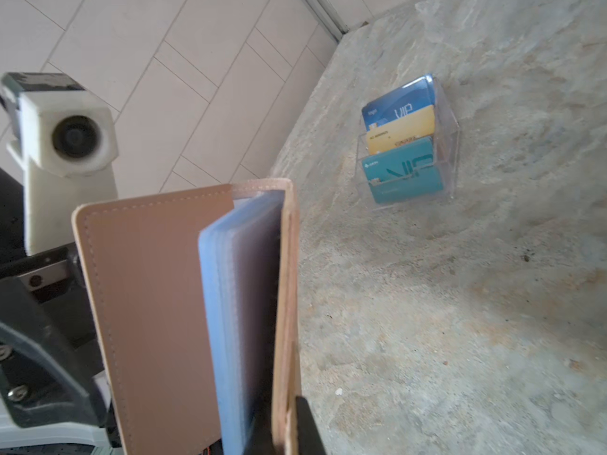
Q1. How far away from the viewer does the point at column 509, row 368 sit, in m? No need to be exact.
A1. 0.26 m

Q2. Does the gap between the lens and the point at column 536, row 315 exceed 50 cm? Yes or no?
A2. No

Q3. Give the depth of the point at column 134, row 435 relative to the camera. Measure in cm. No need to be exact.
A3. 11 cm

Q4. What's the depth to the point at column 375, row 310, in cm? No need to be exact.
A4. 37 cm

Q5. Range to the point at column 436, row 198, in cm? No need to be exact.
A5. 38 cm

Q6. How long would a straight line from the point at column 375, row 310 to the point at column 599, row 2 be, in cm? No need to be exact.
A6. 37 cm

